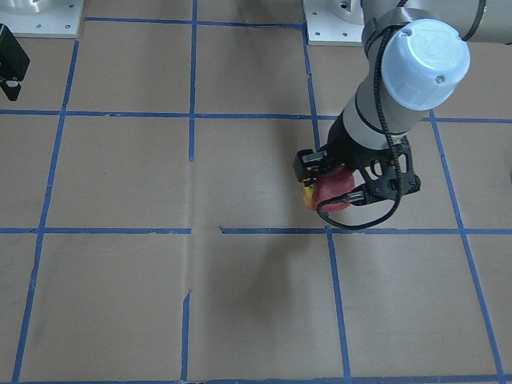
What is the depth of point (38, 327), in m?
0.765
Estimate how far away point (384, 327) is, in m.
0.788
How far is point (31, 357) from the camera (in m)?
0.741
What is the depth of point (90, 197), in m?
0.877
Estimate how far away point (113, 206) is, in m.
0.870
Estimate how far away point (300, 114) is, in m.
0.987
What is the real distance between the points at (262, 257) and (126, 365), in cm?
26.8
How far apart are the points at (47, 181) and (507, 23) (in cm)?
74.2
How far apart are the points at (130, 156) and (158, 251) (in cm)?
19.2
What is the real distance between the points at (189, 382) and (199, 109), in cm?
49.2
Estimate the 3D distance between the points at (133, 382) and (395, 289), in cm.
43.9
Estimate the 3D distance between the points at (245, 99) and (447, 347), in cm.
55.9
